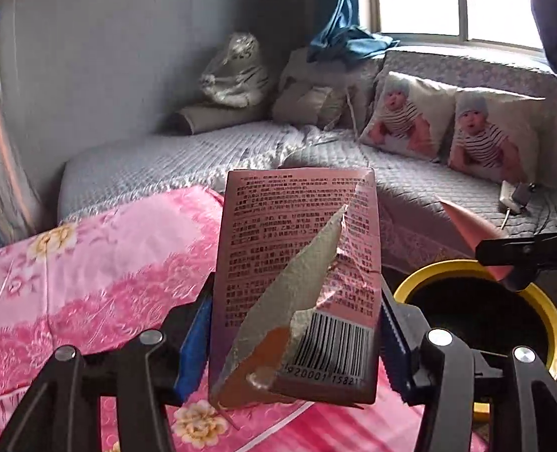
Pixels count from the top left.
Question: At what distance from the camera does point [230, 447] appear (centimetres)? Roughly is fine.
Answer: approximately 21 centimetres

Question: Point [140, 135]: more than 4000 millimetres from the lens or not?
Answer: no

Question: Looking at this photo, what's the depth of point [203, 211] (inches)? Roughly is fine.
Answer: approximately 23 inches

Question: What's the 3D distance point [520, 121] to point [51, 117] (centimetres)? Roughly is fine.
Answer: approximately 234 centimetres

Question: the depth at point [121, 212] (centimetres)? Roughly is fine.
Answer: approximately 59 centimetres

